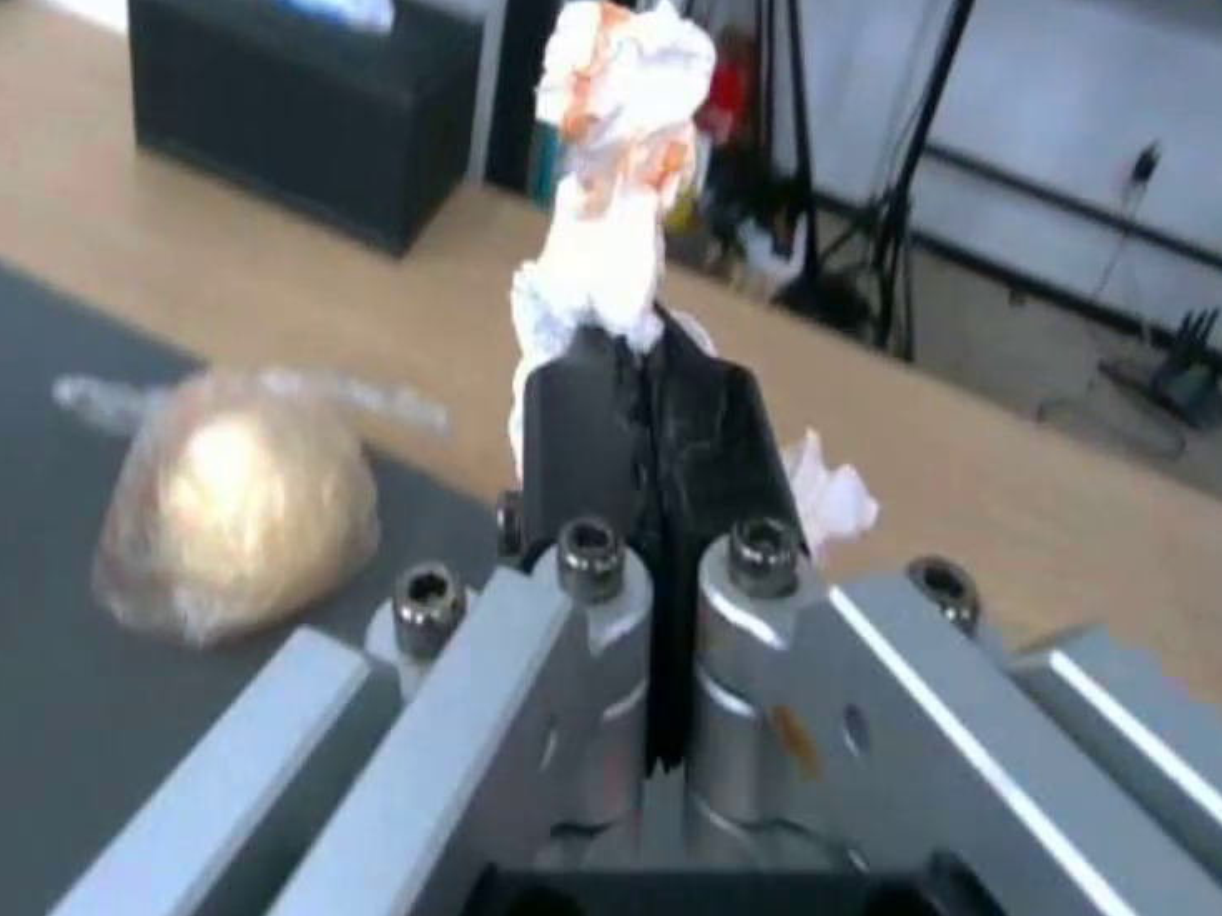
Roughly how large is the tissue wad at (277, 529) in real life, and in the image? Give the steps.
Actual span ≈ 10.1 cm
Edges: (120, 477), (366, 559)
Span in the image = √((366 − 120)² + (559 − 477)²) = 259 px
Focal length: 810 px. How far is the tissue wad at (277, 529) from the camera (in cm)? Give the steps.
Depth = focal length × actual span ÷ span in the image = 810 × 10.1 ÷ 259 = 31.6 cm
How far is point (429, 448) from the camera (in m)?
0.43
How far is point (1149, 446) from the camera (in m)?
2.21
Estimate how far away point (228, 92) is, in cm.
52.2
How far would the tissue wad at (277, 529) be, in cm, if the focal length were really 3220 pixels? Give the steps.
Depth = focal length × actual span ÷ span in the image = 3220 × 10.1 ÷ 259 = 125.6 cm
